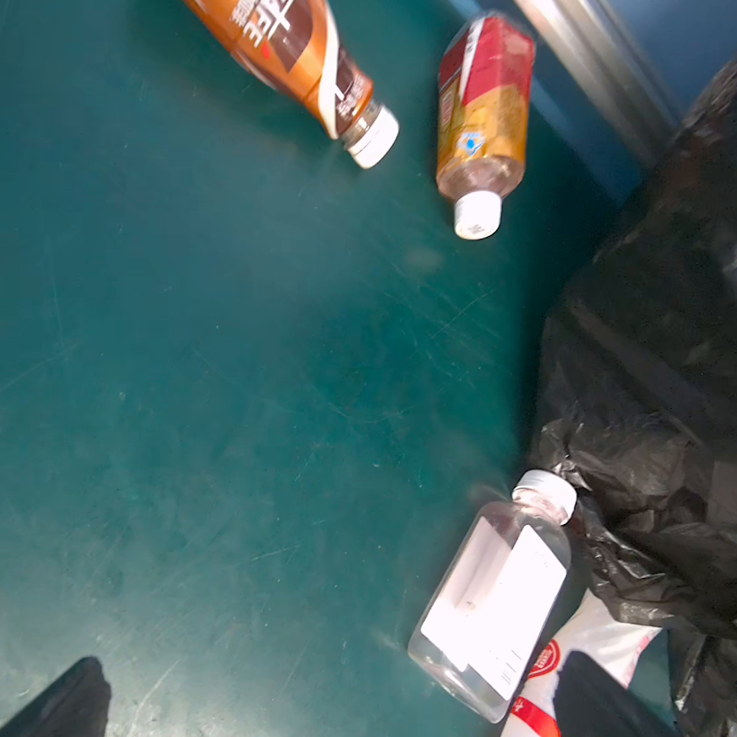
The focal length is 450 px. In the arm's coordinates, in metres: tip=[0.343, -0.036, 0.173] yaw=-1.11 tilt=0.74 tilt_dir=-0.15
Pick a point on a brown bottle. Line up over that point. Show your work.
Brown bottle: at (269, 18)
Going straight down, the gripper lands at: (183, 547)
Error right in the image: about 0.025 m
Error up in the image: about 0.255 m
Image right, in the arm's axes = (cos(yaw), sin(yaw)) = (cos(-1.11), sin(-1.11)) = (0.445, -0.896)
Image up, in the arm's axes = (-sin(yaw), cos(yaw)) = (0.896, 0.445)
Move = error right * image right + error up * image up = 0.025 * (0.445, -0.896) + 0.255 * (0.896, 0.445) = (0.240, 0.091) m
Goal = tip + move = (0.343, -0.036) + (0.240, 0.091) = (0.583, 0.055) m
Length of the move = sqrt(0.240^2 + 0.091^2) = 0.257 m
Lined up already (within 0.02 m)? 0.257 >= 0.02, so no
